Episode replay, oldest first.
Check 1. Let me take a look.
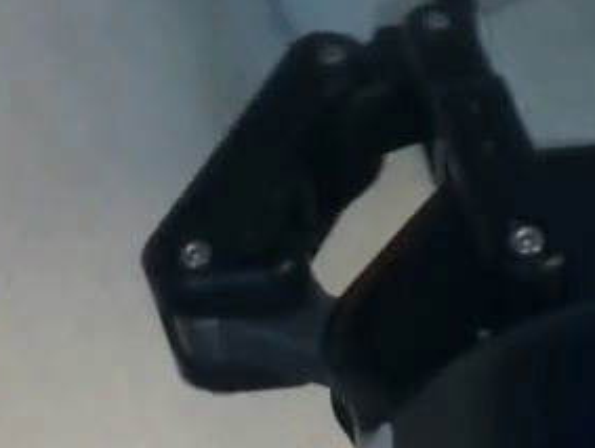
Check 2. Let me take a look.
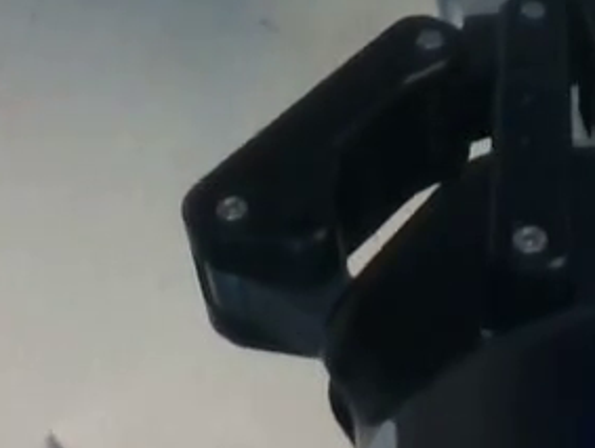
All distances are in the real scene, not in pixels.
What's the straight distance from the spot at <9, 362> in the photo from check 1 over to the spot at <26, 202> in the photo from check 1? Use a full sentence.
The spot at <9, 362> in the photo from check 1 and the spot at <26, 202> in the photo from check 1 sit about 7.5 cm from each other.
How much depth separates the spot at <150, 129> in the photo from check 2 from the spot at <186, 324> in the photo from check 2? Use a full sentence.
Relative to the spot at <150, 129> in the photo from check 2, the spot at <186, 324> in the photo from check 2 is further back by 9.5 cm.
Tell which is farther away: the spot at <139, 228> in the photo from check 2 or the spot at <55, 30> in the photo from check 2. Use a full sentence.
Of the spot at <139, 228> in the photo from check 2 and the spot at <55, 30> in the photo from check 2, the more distant from the viewpoint is the spot at <139, 228> in the photo from check 2.
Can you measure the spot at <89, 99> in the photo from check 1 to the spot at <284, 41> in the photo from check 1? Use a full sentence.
The real-world distance between the spot at <89, 99> in the photo from check 1 and the spot at <284, 41> in the photo from check 1 is approximately 8.9 cm.
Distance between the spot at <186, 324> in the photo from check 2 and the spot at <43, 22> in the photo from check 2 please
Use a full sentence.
Between the spot at <186, 324> in the photo from check 2 and the spot at <43, 22> in the photo from check 2, the distance is 22.0 cm.
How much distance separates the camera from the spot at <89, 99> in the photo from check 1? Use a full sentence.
The scene depth at the spot at <89, 99> in the photo from check 1 is 51.1 cm.
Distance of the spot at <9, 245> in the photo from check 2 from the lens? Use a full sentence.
Relative to the camera, the spot at <9, 245> in the photo from check 2 sits at a depth of 62.1 cm.
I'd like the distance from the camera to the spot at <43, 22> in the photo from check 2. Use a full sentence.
By my estimate, the spot at <43, 22> in the photo from check 2 is 55.7 cm from the camera.
